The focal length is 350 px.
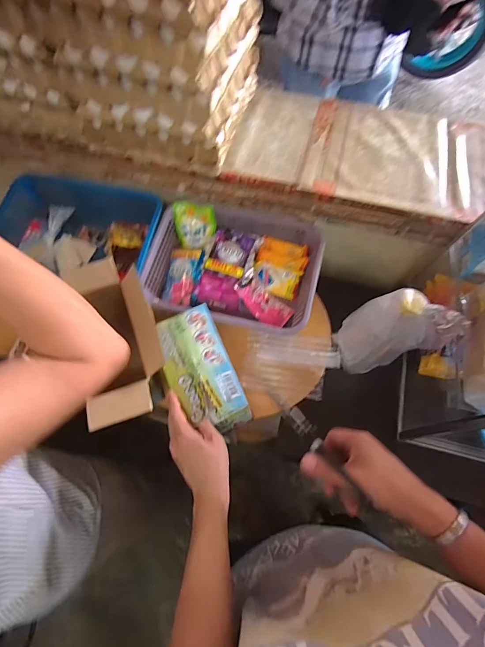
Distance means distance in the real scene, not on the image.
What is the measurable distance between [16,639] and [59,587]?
576 millimetres

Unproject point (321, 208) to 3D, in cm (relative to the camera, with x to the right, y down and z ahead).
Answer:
(16.2, -23.6, 71.8)

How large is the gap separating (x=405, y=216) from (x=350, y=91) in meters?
0.827

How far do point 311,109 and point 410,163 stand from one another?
28.3 centimetres

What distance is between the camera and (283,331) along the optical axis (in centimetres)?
66.4

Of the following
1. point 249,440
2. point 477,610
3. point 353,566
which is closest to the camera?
point 477,610

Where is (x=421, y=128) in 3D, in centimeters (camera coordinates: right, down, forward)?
(40.6, -44.1, 79.4)

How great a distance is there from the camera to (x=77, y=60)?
0.604 meters

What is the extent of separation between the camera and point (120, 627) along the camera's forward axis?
114.5 centimetres

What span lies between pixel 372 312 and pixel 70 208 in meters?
0.734

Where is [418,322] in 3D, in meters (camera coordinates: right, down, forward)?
(0.257, -0.001, 0.512)

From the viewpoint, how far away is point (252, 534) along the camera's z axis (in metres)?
1.204

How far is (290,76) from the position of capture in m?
1.110

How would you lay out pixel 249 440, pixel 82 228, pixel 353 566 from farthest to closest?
pixel 249 440
pixel 82 228
pixel 353 566

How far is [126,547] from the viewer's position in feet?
3.869

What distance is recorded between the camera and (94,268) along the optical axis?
830mm

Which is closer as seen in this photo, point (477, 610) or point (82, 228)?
point (477, 610)

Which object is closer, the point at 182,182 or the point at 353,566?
the point at 353,566

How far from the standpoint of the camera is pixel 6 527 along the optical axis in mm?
444

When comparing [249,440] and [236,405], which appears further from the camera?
[249,440]

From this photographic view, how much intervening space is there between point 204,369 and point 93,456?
2.552 ft

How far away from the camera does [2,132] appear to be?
2.597 feet

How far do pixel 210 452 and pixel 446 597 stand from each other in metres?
0.283
